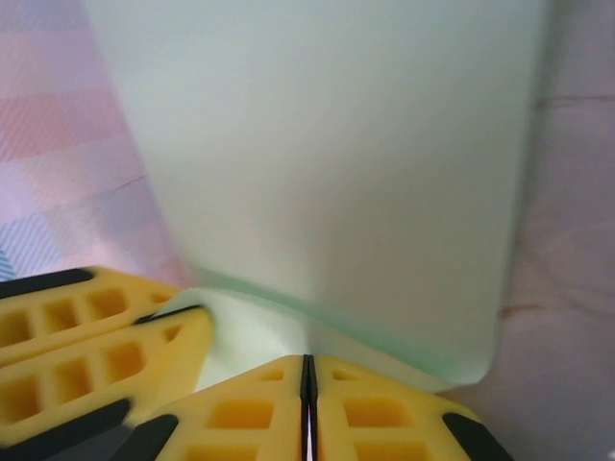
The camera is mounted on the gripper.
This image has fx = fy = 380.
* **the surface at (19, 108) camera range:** 193 mm
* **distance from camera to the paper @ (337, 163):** 67 mm
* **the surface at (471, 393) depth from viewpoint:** 68 mm
